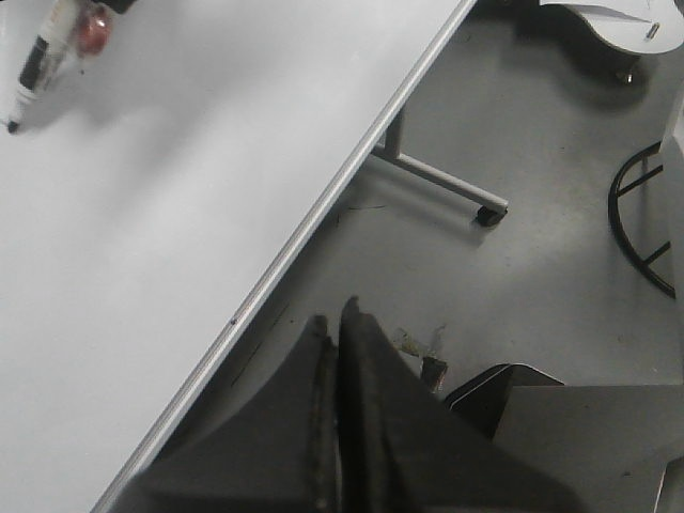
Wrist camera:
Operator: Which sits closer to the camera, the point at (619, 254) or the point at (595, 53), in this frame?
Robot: the point at (619, 254)
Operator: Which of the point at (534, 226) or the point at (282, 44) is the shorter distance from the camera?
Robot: the point at (282, 44)
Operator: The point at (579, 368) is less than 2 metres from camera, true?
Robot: yes
